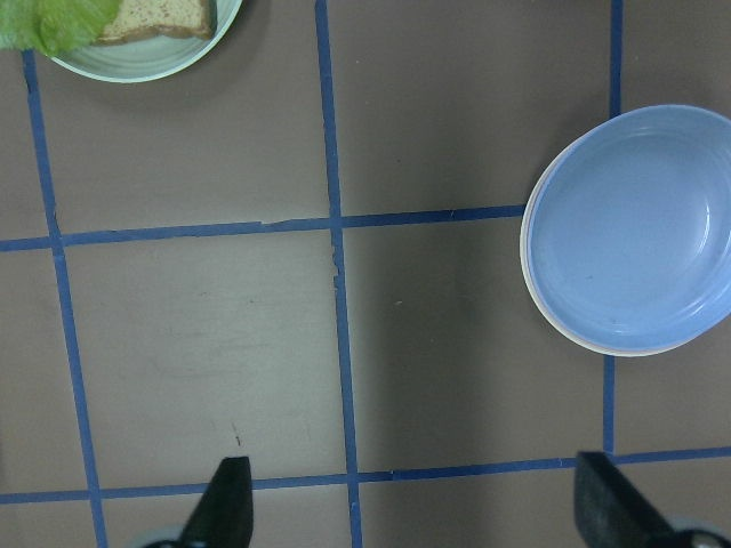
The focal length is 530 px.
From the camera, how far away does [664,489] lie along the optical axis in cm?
52.1

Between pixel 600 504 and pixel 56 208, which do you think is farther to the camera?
pixel 56 208

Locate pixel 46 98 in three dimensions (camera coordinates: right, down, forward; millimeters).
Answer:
(-273, -145, 441)

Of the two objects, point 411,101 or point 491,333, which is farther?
point 491,333

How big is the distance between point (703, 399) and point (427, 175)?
0.34 m

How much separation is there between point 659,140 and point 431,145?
0.19 meters

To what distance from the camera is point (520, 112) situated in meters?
0.45

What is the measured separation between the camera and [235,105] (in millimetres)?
445

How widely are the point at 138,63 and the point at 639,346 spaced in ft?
1.59

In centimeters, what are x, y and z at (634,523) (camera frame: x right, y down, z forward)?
(5.2, 5.0, 10.6)

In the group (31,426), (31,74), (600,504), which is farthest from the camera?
(31,426)

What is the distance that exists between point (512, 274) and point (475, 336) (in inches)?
2.57

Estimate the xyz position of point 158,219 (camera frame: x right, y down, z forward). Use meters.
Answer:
(-0.188, -0.046, 0.464)

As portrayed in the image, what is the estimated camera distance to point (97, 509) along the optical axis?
51.8 centimetres

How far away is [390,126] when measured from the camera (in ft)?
1.48

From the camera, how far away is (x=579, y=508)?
0.13 m

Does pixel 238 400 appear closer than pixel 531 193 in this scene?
No

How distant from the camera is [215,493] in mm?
119

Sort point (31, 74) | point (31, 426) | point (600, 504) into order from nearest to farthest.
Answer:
point (600, 504) < point (31, 74) < point (31, 426)

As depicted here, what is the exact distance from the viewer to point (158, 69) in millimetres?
432

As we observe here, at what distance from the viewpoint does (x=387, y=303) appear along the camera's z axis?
481 mm

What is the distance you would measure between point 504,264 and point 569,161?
4.01 inches

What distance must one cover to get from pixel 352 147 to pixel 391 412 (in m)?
0.24
